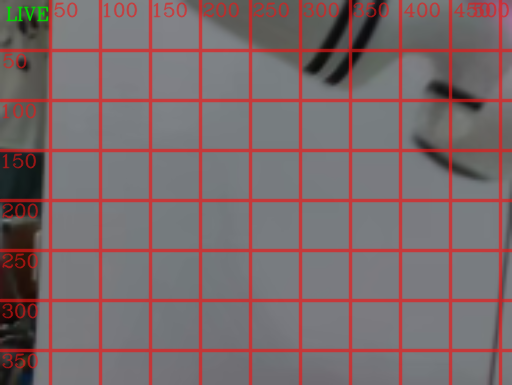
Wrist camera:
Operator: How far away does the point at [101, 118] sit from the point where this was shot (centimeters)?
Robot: 75
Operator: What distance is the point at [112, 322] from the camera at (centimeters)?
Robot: 76
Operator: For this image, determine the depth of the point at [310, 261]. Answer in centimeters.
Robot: 73
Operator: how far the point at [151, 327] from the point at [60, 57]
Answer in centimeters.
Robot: 21
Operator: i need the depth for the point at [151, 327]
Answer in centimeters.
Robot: 75
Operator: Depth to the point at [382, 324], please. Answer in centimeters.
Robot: 73
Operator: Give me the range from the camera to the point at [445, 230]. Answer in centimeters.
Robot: 72
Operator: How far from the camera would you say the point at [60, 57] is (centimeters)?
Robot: 75
